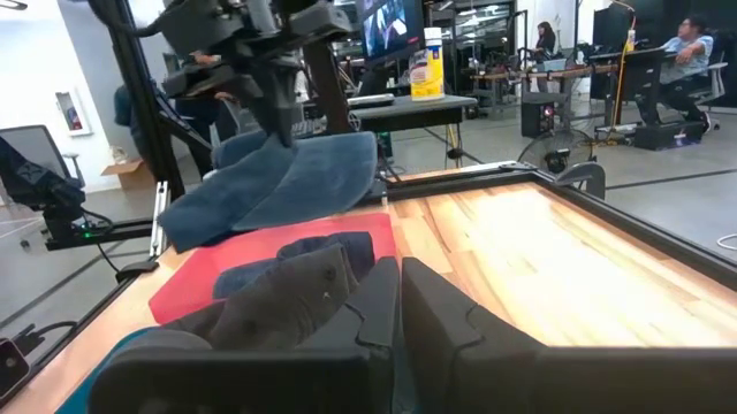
1. How far does the surface at (x=461, y=110) lie from the point of view of this shot in metres? Just the number.
1.073
2. Which is the more distant of the surface at (x=650, y=316) and the surface at (x=612, y=37)?
surface at (x=612, y=37)
3. Is the surface at (x=707, y=345) at a shallower depth than the surface at (x=481, y=312)? Write 1 for yes and 0 for no.
0
4. Q: distance between the surface at (x=442, y=281) and the surface at (x=612, y=37) in metres? Just the number.
4.119
